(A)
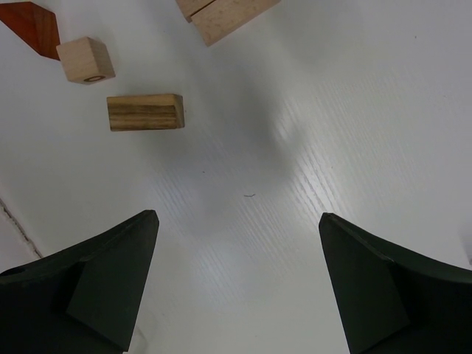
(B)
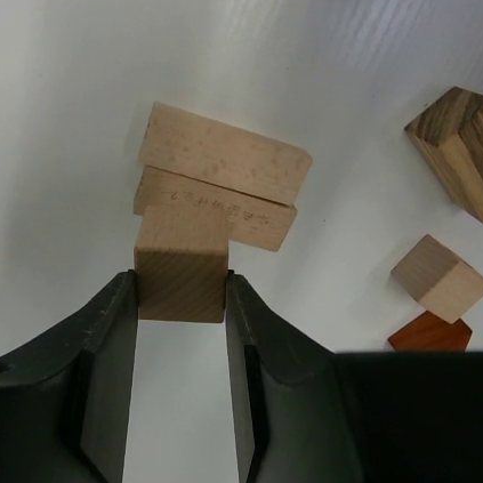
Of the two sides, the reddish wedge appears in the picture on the right.
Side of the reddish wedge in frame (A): left.
